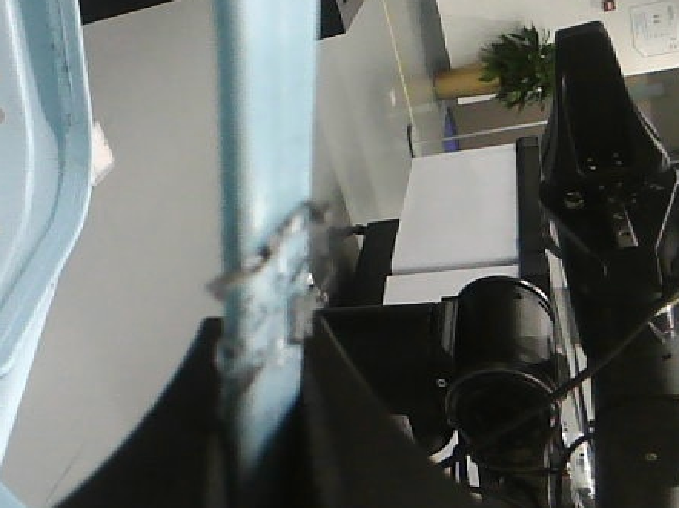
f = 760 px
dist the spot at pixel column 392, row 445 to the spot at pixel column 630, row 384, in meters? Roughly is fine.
0.32 m.
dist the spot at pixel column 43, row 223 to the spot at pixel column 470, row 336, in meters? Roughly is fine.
0.28 m.
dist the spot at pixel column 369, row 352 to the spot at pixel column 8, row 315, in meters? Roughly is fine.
0.29 m.
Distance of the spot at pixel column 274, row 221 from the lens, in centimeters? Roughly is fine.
8 cm.
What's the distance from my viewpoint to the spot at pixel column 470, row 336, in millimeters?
458 mm.
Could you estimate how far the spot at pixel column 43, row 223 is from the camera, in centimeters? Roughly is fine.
25 cm.
